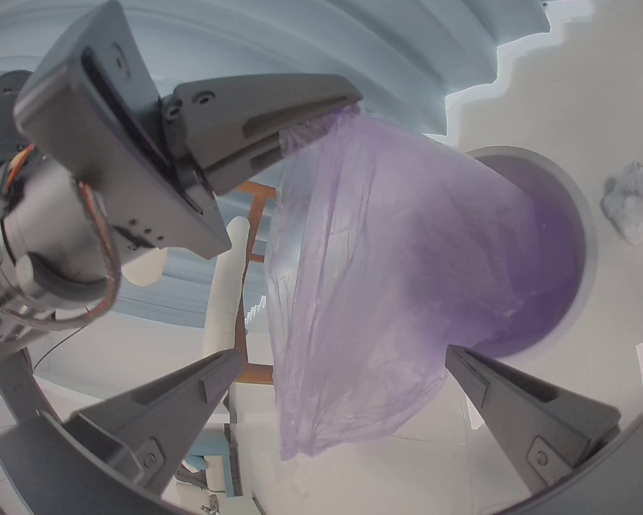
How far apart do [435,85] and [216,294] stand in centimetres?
65.5

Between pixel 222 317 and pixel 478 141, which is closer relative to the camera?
pixel 222 317

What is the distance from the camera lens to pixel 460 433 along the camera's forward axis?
31.8cm

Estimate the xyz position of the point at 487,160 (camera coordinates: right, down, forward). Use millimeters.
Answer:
(181, -106, 188)

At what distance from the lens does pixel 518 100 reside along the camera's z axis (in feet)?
0.97

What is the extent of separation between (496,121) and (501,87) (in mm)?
103

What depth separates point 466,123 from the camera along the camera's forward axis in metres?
0.42

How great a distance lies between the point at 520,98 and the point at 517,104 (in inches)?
0.68

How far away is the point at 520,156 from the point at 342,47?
381mm

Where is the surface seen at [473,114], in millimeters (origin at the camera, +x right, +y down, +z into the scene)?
(373, -355, 404)

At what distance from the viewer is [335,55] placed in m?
0.32

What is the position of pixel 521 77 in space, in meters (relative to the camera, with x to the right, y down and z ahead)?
(0.445, -0.405, 0.276)

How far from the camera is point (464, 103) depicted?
0.42m

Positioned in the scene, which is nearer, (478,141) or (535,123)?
(535,123)

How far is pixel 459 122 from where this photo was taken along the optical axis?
17.39 inches

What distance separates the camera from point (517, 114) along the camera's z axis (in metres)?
0.30

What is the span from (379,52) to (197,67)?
396mm

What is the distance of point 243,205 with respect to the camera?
0.80 meters

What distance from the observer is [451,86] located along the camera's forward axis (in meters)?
0.43

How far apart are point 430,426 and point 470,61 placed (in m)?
0.86
